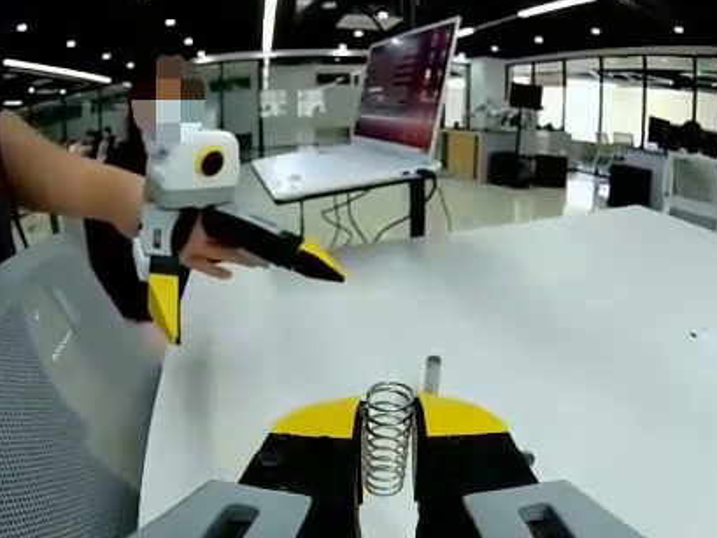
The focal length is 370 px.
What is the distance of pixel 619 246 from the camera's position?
0.623m

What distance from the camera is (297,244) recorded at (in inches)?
12.48

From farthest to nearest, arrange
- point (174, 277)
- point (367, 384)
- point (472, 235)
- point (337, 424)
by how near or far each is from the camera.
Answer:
point (472, 235)
point (367, 384)
point (174, 277)
point (337, 424)

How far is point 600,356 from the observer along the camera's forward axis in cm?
33.1

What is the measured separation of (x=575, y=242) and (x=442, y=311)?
40.1cm

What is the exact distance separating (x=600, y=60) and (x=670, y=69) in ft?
3.902

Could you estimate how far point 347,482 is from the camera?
0.224 ft

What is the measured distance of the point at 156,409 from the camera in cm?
29.3

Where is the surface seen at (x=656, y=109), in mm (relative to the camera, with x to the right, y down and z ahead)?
(4394, -2247, 3789)

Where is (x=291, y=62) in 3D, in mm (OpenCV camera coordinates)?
(-1034, -3065, 4892)

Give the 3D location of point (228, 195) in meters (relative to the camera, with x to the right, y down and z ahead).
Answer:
(-0.113, -0.062, 0.305)

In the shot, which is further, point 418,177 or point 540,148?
point 540,148

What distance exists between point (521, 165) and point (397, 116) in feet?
15.486

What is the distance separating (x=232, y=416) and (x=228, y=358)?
0.293 ft

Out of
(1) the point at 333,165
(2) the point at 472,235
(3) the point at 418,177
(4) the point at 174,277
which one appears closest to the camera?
(4) the point at 174,277

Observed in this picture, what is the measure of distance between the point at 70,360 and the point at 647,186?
193.64 inches

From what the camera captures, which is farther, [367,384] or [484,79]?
[484,79]

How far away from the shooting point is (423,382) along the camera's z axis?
13.11 inches

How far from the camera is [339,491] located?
6.5 centimetres

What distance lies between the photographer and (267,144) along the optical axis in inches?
203.62

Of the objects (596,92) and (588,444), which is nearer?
(588,444)

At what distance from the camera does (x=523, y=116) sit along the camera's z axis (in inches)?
181.18

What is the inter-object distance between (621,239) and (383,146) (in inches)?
21.74
